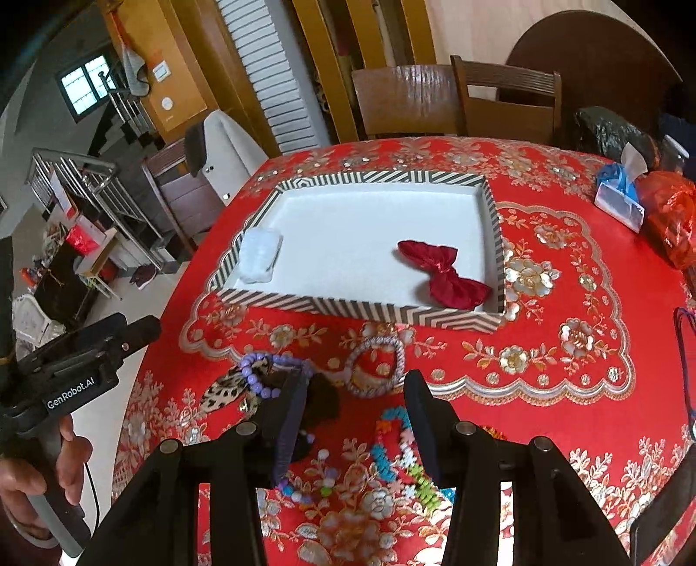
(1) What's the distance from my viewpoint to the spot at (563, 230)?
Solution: about 270 mm
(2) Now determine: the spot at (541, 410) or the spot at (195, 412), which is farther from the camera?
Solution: the spot at (195, 412)
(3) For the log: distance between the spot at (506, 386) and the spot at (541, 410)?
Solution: about 42 mm
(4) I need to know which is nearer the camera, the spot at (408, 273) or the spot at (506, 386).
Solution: the spot at (506, 386)
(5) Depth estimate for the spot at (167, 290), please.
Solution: about 1686 mm
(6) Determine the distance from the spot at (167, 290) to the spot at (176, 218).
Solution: about 1103 mm
